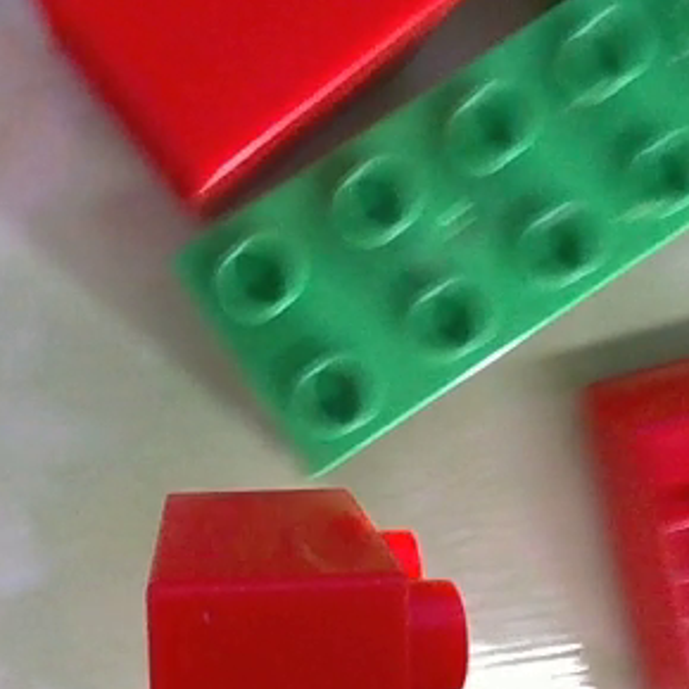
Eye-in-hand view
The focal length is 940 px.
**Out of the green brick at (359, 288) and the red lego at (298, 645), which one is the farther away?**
The green brick

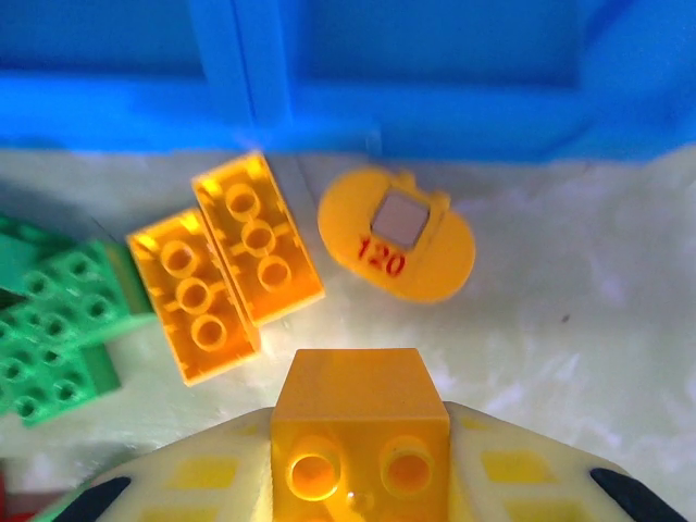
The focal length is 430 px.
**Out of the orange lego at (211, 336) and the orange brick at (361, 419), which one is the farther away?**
The orange lego

